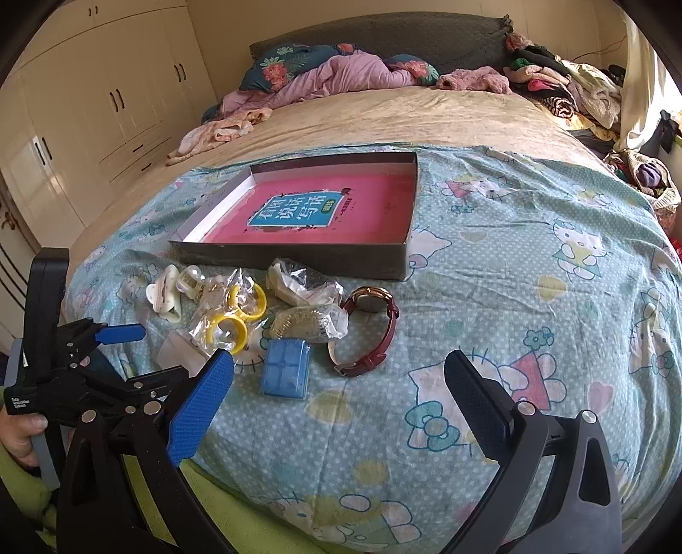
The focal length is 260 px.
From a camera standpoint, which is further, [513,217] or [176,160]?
[176,160]

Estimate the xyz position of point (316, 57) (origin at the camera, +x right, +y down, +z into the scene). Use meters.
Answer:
(-0.133, -1.305, 1.116)

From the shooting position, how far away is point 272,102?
1249mm

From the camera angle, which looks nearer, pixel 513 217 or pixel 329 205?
pixel 513 217

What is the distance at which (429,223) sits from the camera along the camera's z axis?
0.28 m

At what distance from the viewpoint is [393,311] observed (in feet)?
0.66

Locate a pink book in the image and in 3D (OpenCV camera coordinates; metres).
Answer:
[316,211], at (-0.029, -0.088, 0.328)

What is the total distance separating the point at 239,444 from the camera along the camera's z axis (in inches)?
6.44

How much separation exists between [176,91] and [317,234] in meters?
2.79

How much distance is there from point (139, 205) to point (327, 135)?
0.62m

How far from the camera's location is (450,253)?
24.0 centimetres

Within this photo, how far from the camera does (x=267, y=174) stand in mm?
438

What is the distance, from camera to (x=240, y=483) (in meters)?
0.15

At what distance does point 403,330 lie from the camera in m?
0.20

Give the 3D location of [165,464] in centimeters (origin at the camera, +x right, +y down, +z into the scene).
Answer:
(-4.5, 4.8, 4.4)

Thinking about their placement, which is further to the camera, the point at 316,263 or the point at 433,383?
the point at 316,263

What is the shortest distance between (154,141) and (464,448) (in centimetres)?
273.7

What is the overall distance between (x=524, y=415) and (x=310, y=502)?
163 mm
